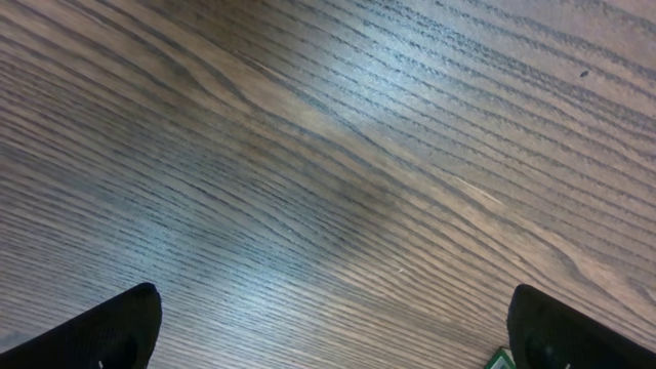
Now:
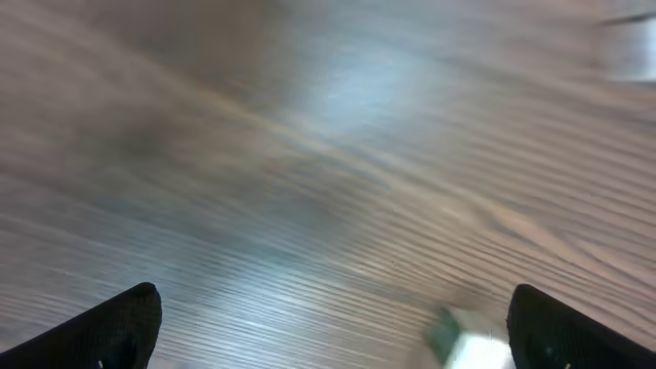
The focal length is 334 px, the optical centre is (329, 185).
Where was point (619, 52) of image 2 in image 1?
out of view
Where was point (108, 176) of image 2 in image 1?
[156, 183]
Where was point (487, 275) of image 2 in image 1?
hidden
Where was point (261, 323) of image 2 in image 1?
[304, 350]
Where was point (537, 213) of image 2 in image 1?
[621, 265]
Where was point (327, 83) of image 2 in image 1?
[423, 100]
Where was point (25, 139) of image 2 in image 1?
[66, 133]
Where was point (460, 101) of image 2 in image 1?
[569, 136]
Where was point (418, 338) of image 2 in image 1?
out of view
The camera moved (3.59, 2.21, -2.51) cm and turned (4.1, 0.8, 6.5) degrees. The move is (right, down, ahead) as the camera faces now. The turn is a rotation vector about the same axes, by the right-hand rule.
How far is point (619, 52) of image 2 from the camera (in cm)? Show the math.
Match in image 1: out of view, so can't triangulate
Depth ≈ 19.1 cm
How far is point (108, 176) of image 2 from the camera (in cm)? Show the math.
Match in image 1: (156, 183)
Lens distortion: small
With the camera's turn undone = (156, 183) rotated by (-4.1, -0.8, -6.5) degrees = (152, 227)
Parallax in y = 227 - 176 = 51 px
Pixels from centre = 227 - 185 = 42 px
Depth = (focal length * move down - pixels from centre * move ahead) / parallax = (334 * 2.21 - 42 * (-2.51)) / 51 = (738.14 - (-105.42)) / 51 = 843.56 / 51 = 16.5 cm
